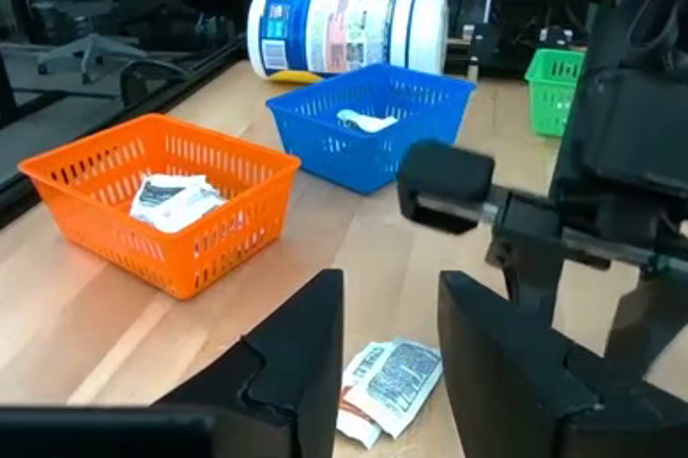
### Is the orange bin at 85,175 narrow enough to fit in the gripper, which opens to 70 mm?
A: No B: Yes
A: No

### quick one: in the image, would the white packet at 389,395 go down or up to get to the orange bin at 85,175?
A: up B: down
A: up

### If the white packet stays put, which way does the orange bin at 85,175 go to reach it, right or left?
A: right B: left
A: right

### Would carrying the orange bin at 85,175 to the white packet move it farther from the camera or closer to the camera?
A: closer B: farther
A: closer

